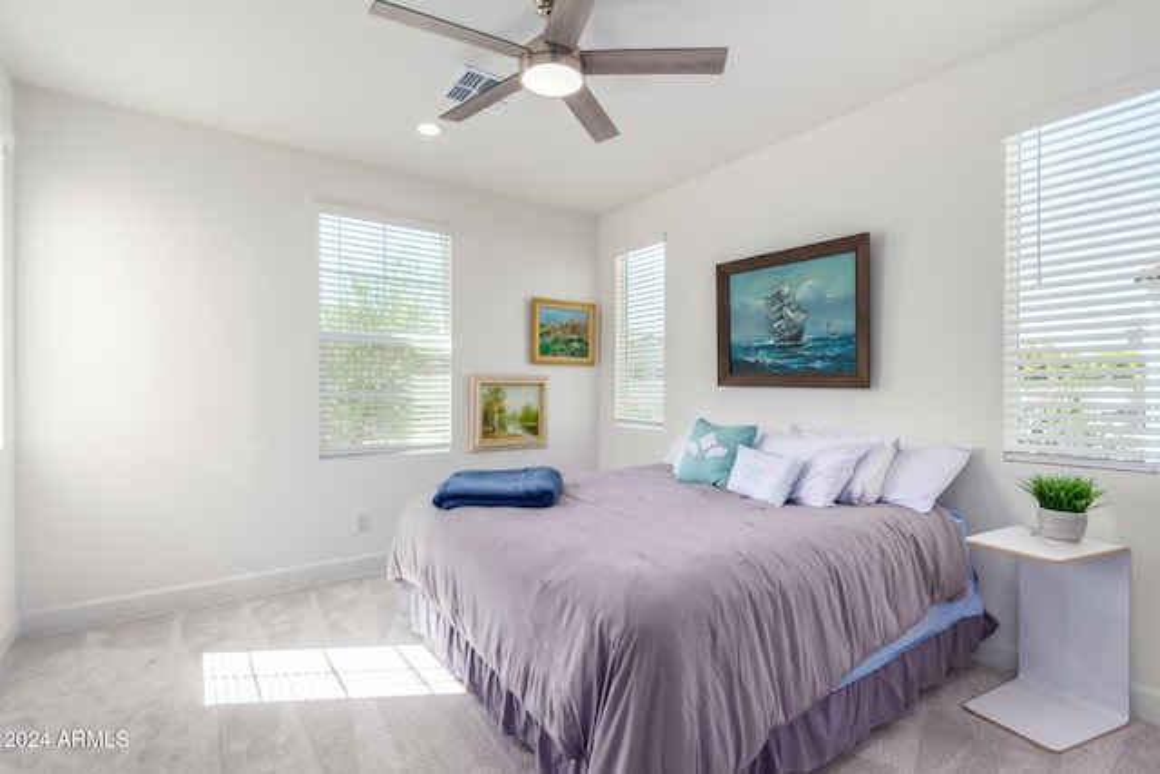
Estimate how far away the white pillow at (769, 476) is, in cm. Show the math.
Endpoints: (731, 466), (795, 484)
True size ≈ 30.7 cm
Size in pixels = √((795 - 731)² + (484 - 466)²) = 66 px
Focal length ≈ 560 px
Distance = focal length × true size / size in pixels = 560 × 30.7 / 66 = 260.5 cm
